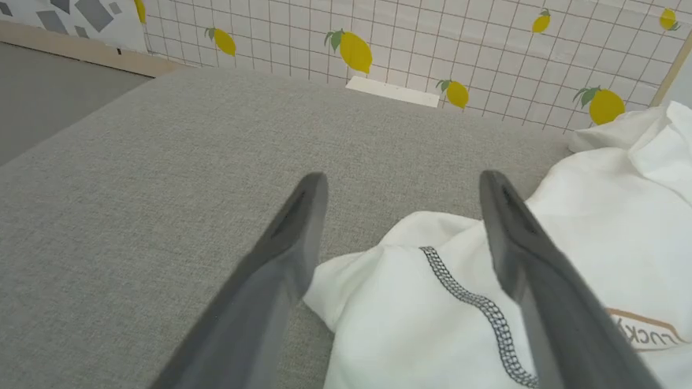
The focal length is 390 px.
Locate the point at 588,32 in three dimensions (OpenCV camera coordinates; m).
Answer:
(0.467, -0.312, 0.676)

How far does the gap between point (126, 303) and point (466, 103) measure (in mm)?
779

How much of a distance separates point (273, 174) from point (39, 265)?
13.8cm

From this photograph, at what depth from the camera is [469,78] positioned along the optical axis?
808 millimetres

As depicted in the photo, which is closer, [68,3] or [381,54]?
[381,54]

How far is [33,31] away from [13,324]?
1.229 metres

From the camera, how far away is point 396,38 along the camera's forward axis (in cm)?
80.0

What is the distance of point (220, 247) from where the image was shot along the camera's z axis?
233mm

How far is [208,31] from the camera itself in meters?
0.926

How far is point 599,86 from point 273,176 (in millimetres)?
757

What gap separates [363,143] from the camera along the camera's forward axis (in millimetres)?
320

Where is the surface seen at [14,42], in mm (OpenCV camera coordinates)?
(-938, -432, 1126)

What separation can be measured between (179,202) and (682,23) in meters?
0.866

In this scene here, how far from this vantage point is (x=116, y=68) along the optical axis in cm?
109.0

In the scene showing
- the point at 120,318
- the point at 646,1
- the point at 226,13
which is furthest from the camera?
the point at 226,13

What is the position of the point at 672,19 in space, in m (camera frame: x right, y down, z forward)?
(0.600, -0.320, 0.616)

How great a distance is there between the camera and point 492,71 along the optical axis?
2.562ft

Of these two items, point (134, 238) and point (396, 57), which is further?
point (396, 57)

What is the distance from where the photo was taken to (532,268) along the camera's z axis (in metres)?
0.076

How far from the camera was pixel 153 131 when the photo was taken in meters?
0.325

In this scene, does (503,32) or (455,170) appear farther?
(503,32)

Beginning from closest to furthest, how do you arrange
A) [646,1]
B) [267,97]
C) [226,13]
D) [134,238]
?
1. [134,238]
2. [267,97]
3. [646,1]
4. [226,13]

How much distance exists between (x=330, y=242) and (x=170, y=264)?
0.087 metres
